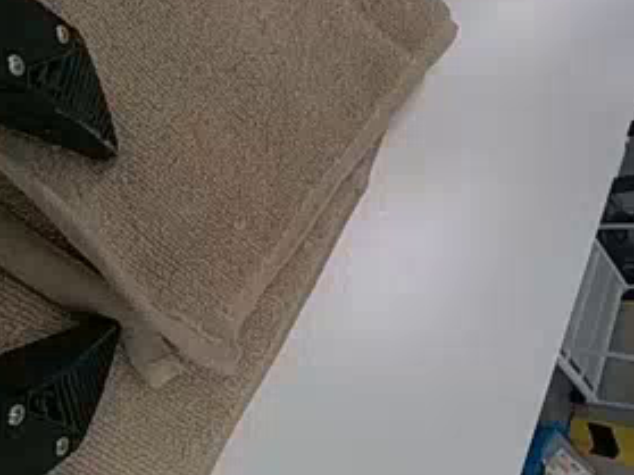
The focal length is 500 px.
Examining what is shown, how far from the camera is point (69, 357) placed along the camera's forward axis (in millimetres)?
151

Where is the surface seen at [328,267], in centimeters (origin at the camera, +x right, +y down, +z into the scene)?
(0.6, 1.5, 25.9)

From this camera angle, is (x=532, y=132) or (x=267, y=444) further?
(x=532, y=132)

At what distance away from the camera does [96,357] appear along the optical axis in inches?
6.33

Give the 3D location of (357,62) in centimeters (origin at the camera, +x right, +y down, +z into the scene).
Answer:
(2.2, -9.6, 27.0)

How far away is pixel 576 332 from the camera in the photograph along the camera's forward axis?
1861 millimetres

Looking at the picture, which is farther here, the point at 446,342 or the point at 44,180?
the point at 446,342

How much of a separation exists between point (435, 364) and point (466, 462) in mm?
69

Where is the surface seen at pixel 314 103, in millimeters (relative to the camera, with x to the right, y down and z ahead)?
(-1, -68, 251)

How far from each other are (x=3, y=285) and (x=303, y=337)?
134mm

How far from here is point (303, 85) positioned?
249mm

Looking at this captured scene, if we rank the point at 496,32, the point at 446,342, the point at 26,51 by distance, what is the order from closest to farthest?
the point at 26,51
the point at 446,342
the point at 496,32

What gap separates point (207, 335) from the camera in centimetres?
20.5

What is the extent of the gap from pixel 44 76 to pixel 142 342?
0.332 feet

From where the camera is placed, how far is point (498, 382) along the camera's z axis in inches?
13.31

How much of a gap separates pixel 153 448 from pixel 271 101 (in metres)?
0.162

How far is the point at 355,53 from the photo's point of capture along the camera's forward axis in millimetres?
270

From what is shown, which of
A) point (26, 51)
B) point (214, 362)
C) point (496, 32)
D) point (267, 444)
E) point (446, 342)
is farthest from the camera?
point (496, 32)

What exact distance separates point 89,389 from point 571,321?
1.993m

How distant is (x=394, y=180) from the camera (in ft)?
0.964

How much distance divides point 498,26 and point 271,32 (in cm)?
21.4

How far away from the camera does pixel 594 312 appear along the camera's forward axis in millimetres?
1950

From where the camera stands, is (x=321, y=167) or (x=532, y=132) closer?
(x=321, y=167)
